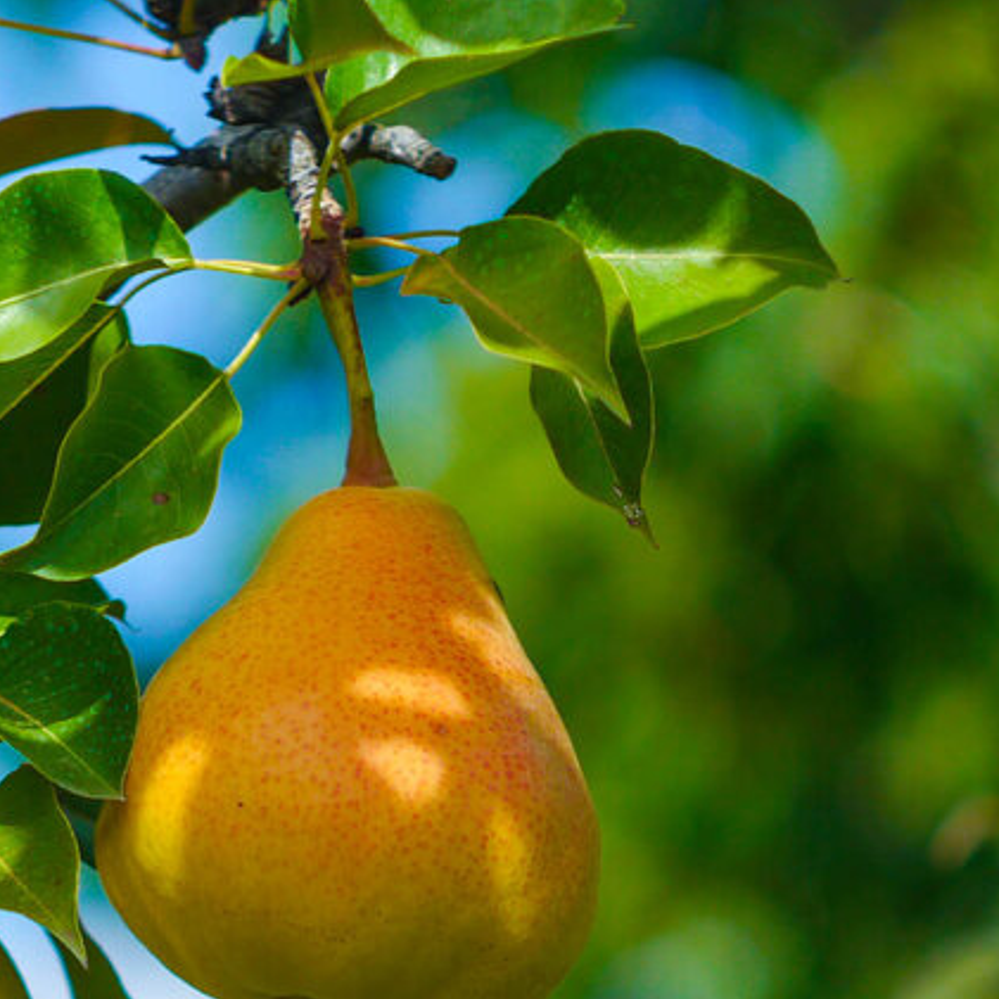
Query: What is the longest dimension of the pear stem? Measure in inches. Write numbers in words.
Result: Two inches.
